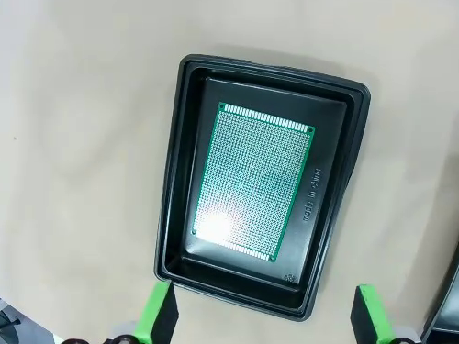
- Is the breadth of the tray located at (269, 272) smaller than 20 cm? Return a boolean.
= True
